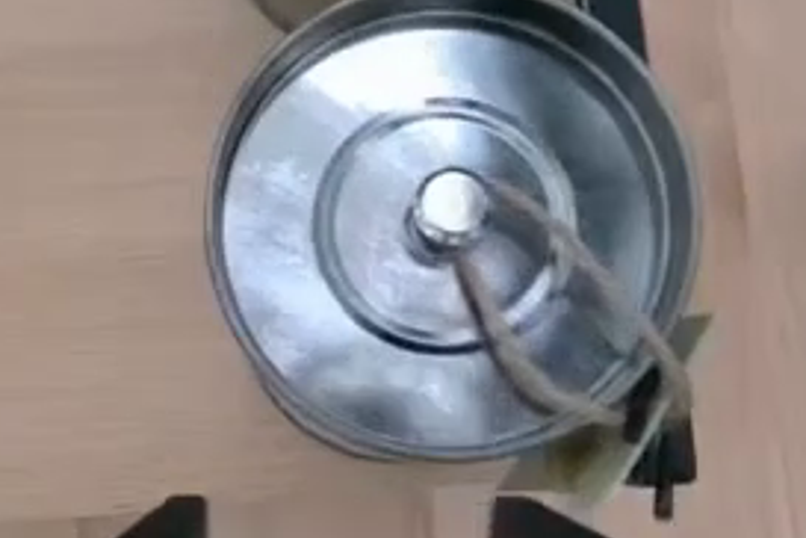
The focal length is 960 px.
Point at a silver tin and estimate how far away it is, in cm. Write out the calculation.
Pixel: (453, 87)
Edges: (208, 220), (698, 220)
Size in pixels = 698 − 208 = 490 px
Actual size ≈ 7.6 cm
Depth = focal length × actual size / size in pixels = 960 × 7.6 / 490 = 14.9 cm
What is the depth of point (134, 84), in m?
0.243
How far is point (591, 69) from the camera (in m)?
0.150
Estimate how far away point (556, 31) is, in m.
0.150
